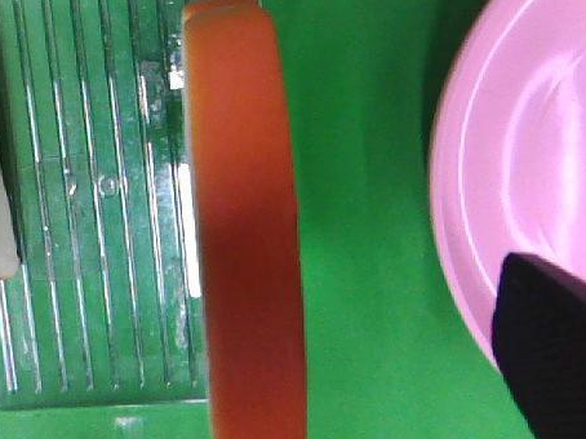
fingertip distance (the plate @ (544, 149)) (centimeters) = 15.3
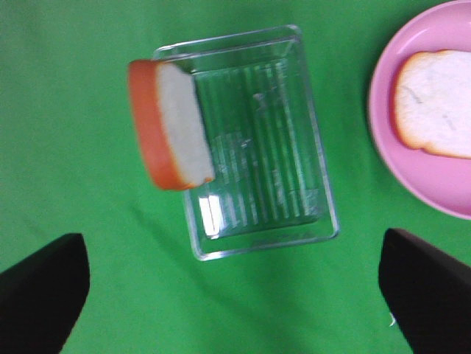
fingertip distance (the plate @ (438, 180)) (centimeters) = 32.5
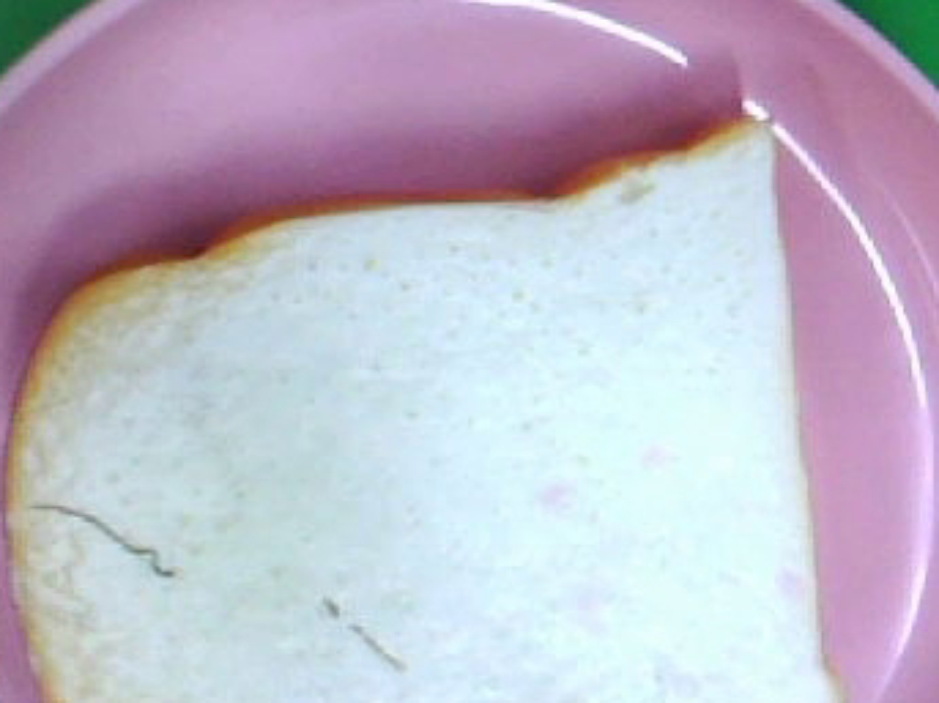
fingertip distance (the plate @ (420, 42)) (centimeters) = 13.3
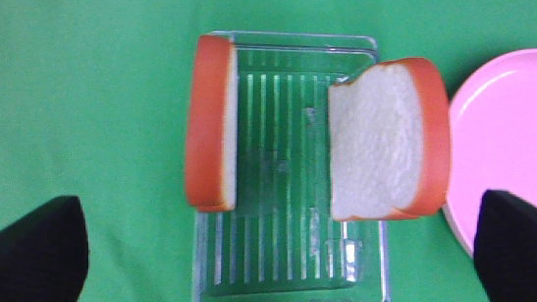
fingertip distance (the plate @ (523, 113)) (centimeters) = 37.9
